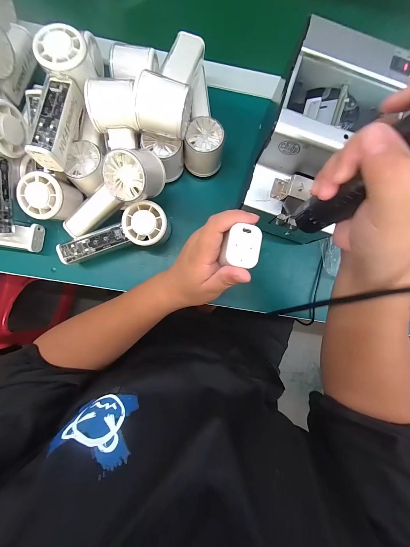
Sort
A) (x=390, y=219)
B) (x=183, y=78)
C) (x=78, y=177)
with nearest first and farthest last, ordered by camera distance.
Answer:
(x=390, y=219), (x=183, y=78), (x=78, y=177)

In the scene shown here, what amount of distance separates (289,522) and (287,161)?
33.3 centimetres

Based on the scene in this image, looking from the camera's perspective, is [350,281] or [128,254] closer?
[350,281]

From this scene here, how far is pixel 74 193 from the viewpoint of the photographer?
30.7 centimetres

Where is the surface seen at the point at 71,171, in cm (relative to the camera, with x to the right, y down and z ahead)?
(-17.3, -13.2, 29.1)

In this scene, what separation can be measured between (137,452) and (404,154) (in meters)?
0.27

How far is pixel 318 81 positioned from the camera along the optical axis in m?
0.25

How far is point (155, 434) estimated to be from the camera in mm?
197

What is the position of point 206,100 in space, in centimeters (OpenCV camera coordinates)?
(0.2, -25.0, 32.3)

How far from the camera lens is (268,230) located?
0.35 m

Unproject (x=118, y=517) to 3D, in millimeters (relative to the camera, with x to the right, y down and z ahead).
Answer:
(-57, 160, 147)

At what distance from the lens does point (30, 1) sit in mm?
375

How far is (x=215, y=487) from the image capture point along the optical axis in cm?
17.1

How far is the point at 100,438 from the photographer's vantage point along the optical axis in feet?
0.59

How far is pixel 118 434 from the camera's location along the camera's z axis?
0.619 ft

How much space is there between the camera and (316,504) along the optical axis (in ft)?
0.57

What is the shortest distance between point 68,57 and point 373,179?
33.4 centimetres

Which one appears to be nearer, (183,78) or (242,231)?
(242,231)

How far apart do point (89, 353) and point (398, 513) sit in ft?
1.06

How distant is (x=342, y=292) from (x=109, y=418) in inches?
9.83

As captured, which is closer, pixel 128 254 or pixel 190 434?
pixel 190 434

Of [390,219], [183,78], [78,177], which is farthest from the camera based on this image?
[78,177]

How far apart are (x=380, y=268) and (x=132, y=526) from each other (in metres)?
0.25
